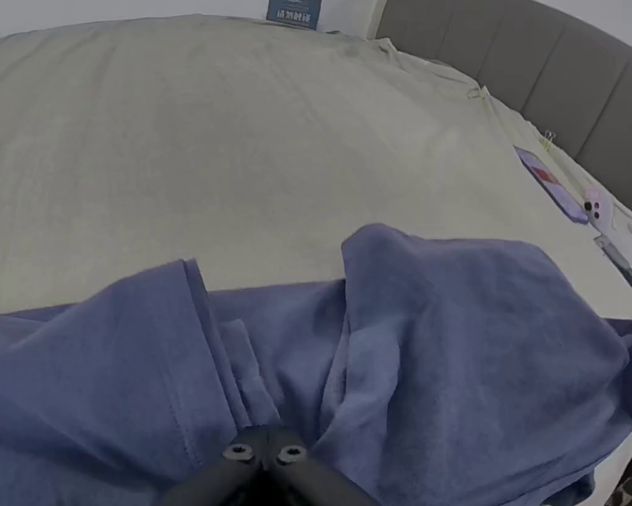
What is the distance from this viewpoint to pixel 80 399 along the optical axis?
93 mm

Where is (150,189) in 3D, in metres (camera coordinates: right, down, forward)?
(-0.108, -0.044, 0.209)

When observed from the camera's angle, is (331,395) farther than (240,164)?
No

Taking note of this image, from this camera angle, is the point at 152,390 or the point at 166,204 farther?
the point at 166,204

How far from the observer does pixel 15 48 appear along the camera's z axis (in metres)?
0.411

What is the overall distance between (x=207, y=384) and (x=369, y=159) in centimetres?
26.6

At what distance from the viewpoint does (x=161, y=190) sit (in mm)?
211

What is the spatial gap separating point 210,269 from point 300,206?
0.282 feet

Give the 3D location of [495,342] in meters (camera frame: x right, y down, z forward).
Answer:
(0.083, 0.039, 0.144)

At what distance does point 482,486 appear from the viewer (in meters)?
0.110

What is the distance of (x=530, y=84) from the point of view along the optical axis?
1.963 ft

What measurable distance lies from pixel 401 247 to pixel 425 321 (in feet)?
0.118

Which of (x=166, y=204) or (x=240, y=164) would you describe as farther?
(x=240, y=164)

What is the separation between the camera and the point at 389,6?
3.073 ft

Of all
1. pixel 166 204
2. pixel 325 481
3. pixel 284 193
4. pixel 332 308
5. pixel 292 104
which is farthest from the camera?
pixel 292 104

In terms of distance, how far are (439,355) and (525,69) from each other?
29.79 inches

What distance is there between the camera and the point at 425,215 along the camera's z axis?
0.922 feet

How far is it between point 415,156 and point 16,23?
42.97 inches

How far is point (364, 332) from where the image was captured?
0.143 metres

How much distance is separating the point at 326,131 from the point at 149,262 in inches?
9.32

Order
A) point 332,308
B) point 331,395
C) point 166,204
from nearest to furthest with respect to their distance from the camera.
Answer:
1. point 331,395
2. point 332,308
3. point 166,204

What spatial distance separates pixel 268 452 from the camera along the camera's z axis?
8.5 centimetres

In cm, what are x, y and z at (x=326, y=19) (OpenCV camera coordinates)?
(5.8, -79.2, 102.1)
